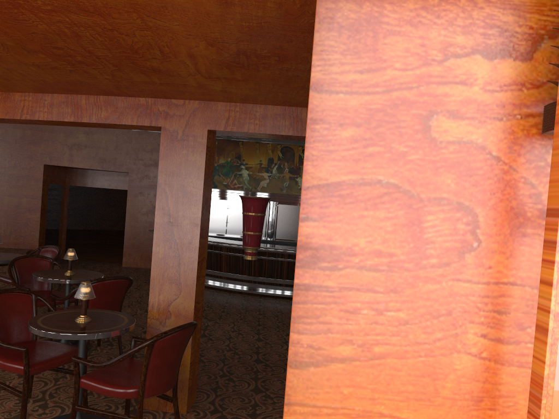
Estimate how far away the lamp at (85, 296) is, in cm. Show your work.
Edge pixels: (84, 280), (84, 323)
Actual span ≈ 27.5 cm
Apparent span = 323 - 280 = 43 px
Focal length ≈ 480 px
Depth = focal length × actual span / apparent span = 480 × 27.5 / 43 = 307.0 cm
